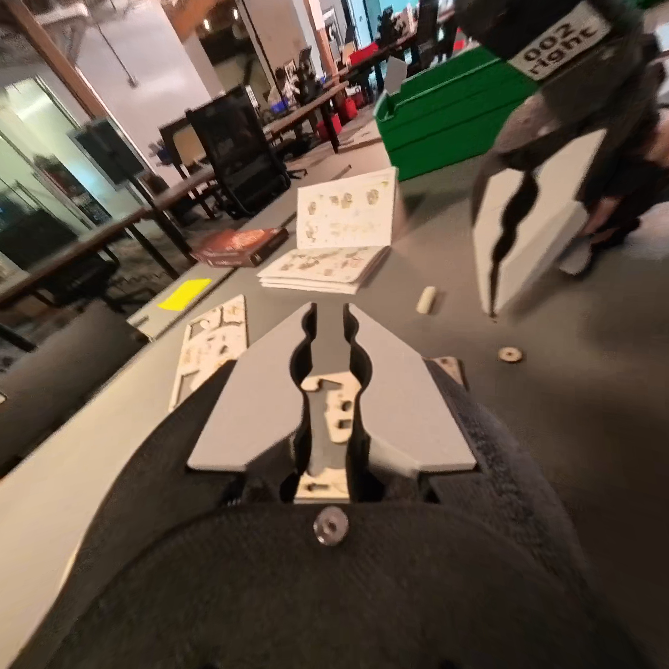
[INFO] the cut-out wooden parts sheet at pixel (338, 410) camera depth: 203 mm
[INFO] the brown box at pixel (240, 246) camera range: 500 mm
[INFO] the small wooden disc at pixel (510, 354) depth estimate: 184 mm
